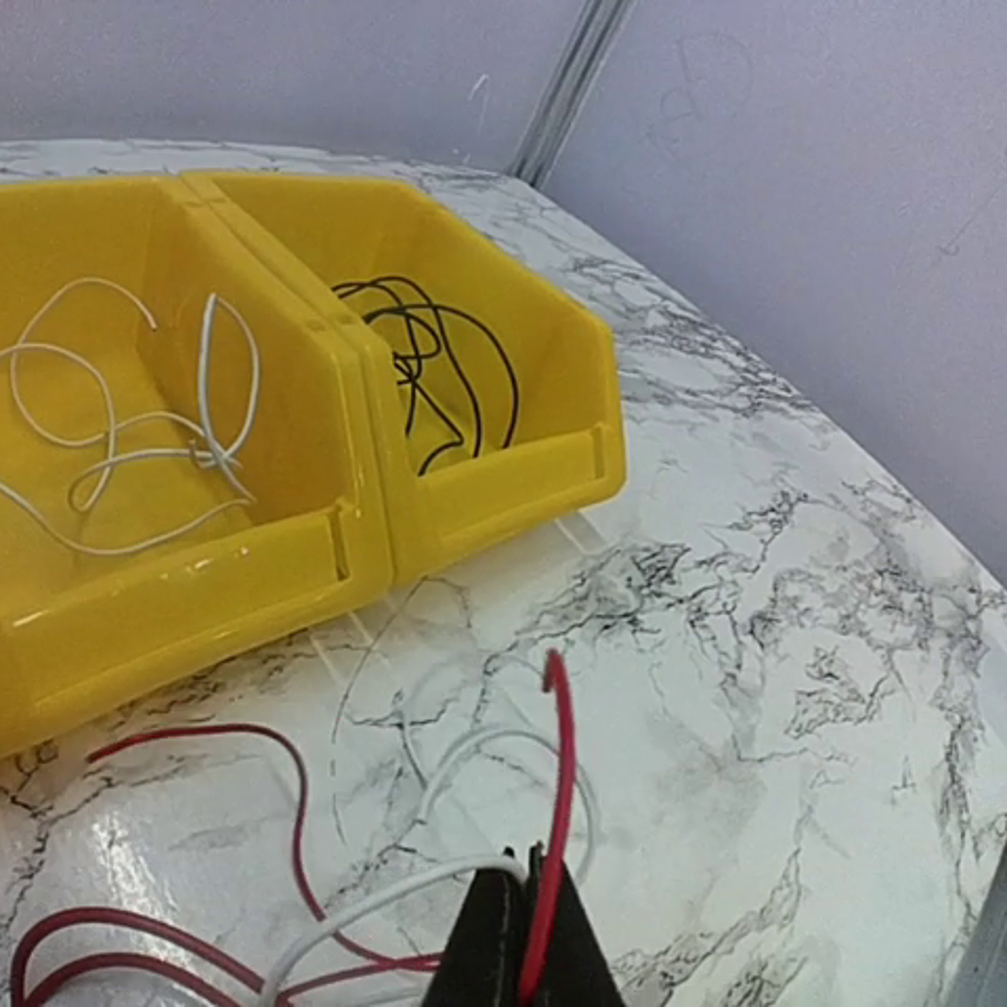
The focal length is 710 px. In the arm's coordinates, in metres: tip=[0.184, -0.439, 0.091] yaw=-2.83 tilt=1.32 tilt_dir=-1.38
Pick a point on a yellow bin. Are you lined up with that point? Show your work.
Yellow bin: at (324, 231)
Going straight down, the gripper lands at: (387, 981)
Error right in the image ~ -0.083 m
Error up in the image ~ 0.271 m
Image right, in the arm's axes = (cos(yaw), sin(yaw)) = (cos(-2.83), sin(-2.83)) = (-0.952, -0.307)
Image up, in the arm's axes = (-sin(yaw), cos(yaw)) = (0.307, -0.952)
Move = error right * image right + error up * image up = -0.083 * (-0.952, -0.307) + 0.271 * (0.307, -0.952) = (0.162, -0.233) m
Goal = tip + move = (0.184, -0.439) + (0.162, -0.233) = (0.346, -0.672) m
Distance to move = sqrt(0.162**2 + (-0.233)**2) = 0.284 m
Lined up (within 0.02 m)? 0.284 >= 0.02, so no
